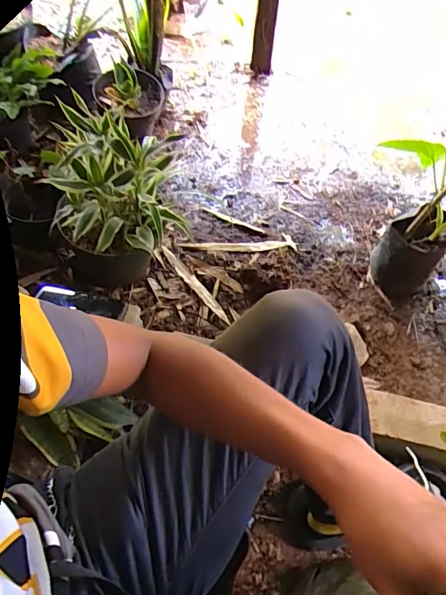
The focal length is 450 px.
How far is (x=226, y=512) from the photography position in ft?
1.586

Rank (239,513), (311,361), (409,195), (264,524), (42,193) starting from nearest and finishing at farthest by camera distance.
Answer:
1. (311,361)
2. (239,513)
3. (264,524)
4. (42,193)
5. (409,195)

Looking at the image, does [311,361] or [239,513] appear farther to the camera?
[239,513]

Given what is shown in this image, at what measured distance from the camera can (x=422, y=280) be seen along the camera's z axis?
43.84 inches

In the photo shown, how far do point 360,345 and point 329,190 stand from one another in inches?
19.42

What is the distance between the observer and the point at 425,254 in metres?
1.075

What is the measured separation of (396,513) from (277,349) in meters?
0.208

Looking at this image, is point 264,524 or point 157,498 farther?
point 264,524

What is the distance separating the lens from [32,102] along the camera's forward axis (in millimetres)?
1153

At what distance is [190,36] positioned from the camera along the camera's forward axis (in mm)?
1695

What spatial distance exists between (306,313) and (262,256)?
0.680 m

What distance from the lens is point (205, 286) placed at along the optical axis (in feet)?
3.544

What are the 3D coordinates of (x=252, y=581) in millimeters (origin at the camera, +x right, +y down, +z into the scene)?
(50, 482, 773)

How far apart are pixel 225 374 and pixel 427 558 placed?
0.200 metres

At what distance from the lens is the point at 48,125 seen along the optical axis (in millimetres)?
1235

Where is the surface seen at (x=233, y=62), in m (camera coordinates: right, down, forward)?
(0.038, -0.833, 1.611)

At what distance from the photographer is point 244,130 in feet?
4.666

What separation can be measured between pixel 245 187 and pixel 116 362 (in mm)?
946

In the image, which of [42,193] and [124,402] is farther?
[42,193]

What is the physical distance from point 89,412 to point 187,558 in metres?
0.414

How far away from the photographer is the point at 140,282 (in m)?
1.047

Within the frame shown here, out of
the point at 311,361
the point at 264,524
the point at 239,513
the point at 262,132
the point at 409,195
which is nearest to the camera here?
the point at 311,361

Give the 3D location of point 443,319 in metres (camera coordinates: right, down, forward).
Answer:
(0.549, 0.054, 1.132)
